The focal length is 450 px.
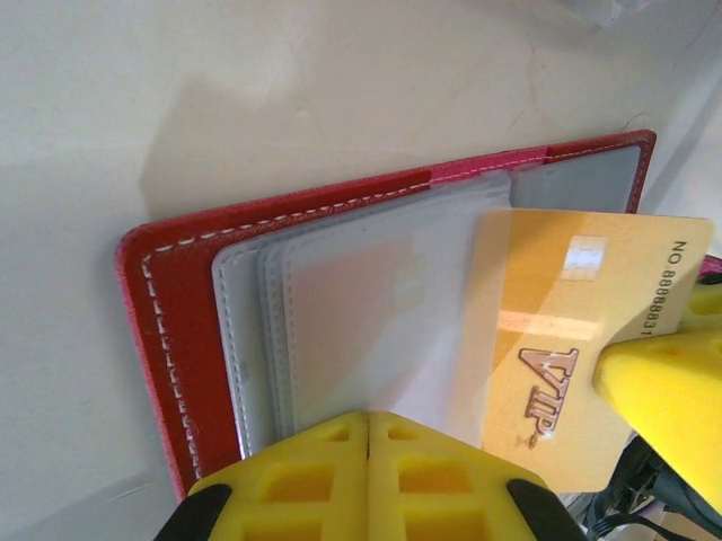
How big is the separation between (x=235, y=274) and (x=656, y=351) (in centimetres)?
9.6

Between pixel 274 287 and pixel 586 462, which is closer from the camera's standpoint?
pixel 274 287

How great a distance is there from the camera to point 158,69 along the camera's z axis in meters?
0.056

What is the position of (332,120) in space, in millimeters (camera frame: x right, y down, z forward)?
(-5, -25, 74)

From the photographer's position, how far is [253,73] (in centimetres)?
6.4

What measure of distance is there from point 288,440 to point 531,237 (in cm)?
6.8

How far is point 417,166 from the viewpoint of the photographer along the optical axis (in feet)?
0.297

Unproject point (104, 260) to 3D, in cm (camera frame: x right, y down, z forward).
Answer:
(-3.5, -0.1, 6.0)

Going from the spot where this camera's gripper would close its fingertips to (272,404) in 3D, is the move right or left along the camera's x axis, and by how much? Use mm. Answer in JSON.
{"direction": "left", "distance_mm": 17}

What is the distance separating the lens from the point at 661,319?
0.348 feet

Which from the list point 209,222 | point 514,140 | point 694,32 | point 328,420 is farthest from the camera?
point 694,32

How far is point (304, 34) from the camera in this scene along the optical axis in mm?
66

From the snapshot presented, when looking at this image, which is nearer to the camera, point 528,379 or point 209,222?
point 209,222

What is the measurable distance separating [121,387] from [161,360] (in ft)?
0.033

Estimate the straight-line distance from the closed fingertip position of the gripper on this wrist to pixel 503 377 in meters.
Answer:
0.044

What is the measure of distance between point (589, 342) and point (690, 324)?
2.4cm

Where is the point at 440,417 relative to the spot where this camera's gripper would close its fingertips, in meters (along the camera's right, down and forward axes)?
(0.018, 0.003, 0.019)

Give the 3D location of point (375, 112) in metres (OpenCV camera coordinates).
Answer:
(0.002, -0.028, 0.079)

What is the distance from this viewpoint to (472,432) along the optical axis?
12.3cm

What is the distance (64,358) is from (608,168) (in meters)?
0.146

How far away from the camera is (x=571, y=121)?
0.120 m

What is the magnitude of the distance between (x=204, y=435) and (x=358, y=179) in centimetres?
5.2

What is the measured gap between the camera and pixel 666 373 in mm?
97

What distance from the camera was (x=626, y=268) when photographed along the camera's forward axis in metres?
0.101

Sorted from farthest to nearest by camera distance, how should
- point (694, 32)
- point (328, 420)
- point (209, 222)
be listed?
point (694, 32), point (328, 420), point (209, 222)

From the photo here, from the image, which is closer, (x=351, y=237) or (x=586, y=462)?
(x=351, y=237)

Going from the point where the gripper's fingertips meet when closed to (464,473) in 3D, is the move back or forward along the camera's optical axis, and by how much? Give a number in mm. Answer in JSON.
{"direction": "back", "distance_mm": 25}
